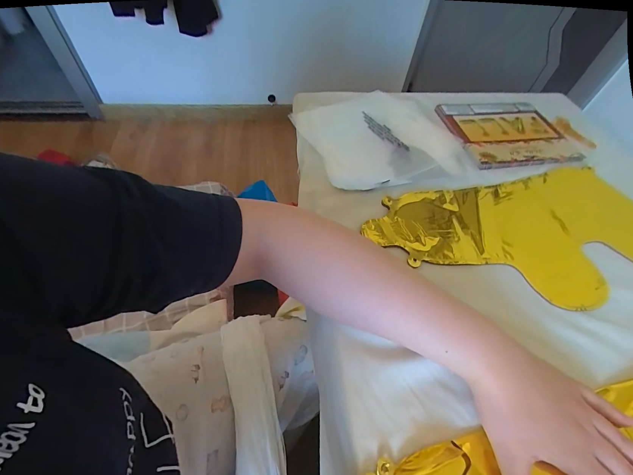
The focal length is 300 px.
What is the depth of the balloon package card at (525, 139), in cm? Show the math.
Edges: (435, 108), (595, 145)
True size ~ 29.3 cm
Size in pixels = sqrt((595 - 435)**2 + (145 - 108)**2) = 164 px
Distance = focal length * true size / size in pixels = 300 * 29.3 / 164 = 53.6 cm
